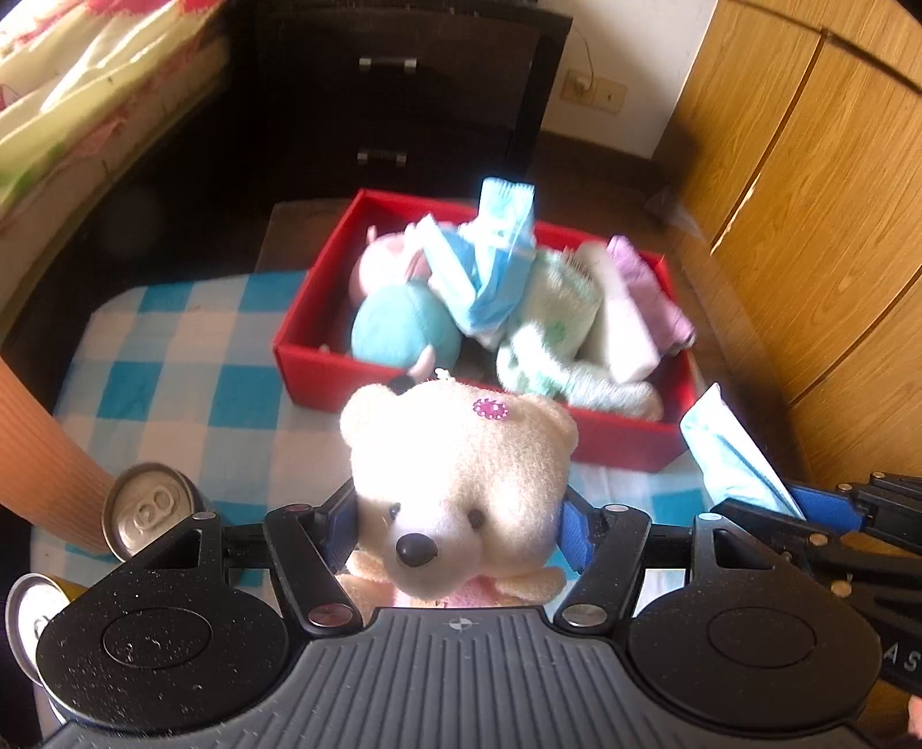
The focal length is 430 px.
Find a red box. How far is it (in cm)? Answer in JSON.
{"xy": [331, 379], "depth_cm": 25.8}
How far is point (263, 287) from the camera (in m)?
0.353
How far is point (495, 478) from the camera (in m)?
0.114
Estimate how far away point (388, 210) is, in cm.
35.1
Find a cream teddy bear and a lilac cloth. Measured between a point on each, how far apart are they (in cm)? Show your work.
Cream teddy bear: pixel (456, 479), depth ≈ 11.3 cm
Lilac cloth: pixel (652, 288), depth ≈ 31.9 cm
Gap in the image plane ≈ 18.9 cm
Depth gap = 31.9 - 11.3 = 20.6 cm
Distance = sqrt(gap in the image plane^2 + depth gap^2) = sqrt(18.9^2 + 20.6^2) = 28.0 cm
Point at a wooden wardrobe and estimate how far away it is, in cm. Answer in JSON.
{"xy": [807, 202], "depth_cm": 50.9}
